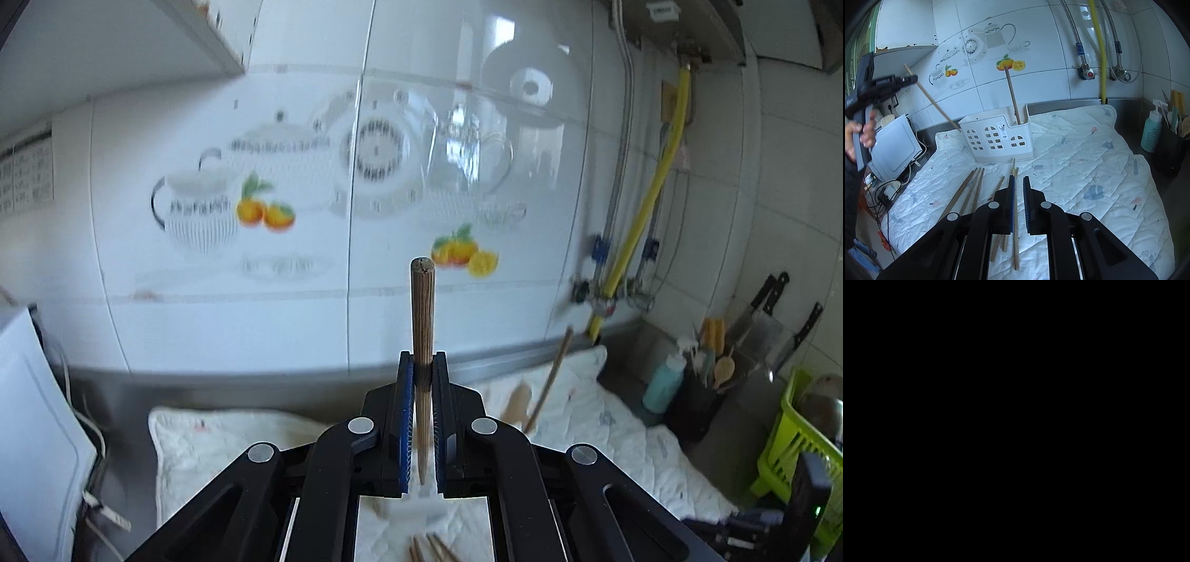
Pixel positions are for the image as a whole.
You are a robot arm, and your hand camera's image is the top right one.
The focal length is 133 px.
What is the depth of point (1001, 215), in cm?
6.9
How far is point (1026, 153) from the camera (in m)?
0.366
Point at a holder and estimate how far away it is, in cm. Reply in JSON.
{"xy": [996, 138], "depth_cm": 34.8}
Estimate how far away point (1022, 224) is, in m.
0.211
